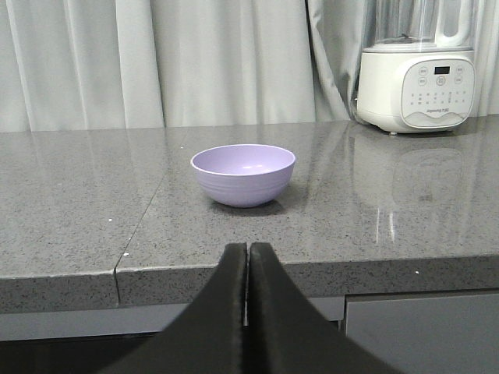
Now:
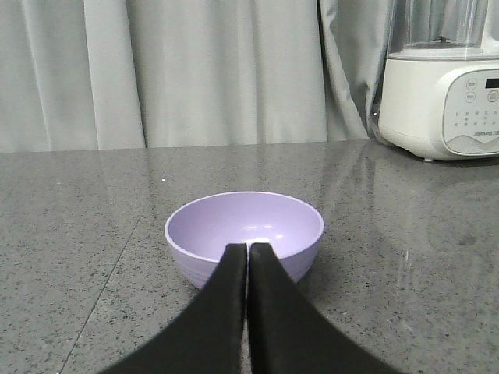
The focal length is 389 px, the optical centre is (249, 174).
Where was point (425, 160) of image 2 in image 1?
[391, 134]
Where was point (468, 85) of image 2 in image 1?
[421, 72]
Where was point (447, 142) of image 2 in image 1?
[405, 117]
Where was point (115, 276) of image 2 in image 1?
[156, 198]
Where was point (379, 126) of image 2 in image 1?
[357, 108]
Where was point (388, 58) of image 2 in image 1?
[363, 51]
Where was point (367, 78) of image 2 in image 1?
[349, 69]
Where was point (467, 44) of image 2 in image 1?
[422, 40]
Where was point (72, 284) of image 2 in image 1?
[128, 202]
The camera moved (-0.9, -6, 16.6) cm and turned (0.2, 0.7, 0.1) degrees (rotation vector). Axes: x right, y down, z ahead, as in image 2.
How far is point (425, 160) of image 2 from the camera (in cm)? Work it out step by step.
Same point in image 1: (391, 134)
Lens distortion: small
Corrected for the turn = (391, 134) rotated by (-0.2, -0.7, -0.1) degrees = (386, 135)
Parallax in x = 386 - 425 = -39 px
Pixels from centre = 386 - 249 = 137 px
Depth = (focal length * move right - pixels from centre * move ahead) / parallax = (389 * (-0.9) - 137 * 16.6) / (-39) = (-350.1 - 2274.2) / (-39) = -2624.3 / (-39) = 67.3 cm
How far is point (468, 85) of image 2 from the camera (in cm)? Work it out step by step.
Same point in image 1: (421, 72)
Lens distortion: small
Corrected for the turn = (421, 72) rotated by (-0.2, -0.7, -0.1) degrees = (415, 74)
Parallax in x = 415 - 468 = -53 px
Pixels from centre = 415 - 249 = 166 px
Depth = (focal length * move right - pixels from centre * move ahead) / parallax = (389 * (-0.9) - 166 * 16.6) / (-53) = (-350.1 - 2755.6) / (-53) = -3105.7 / (-53) = 58.6 cm
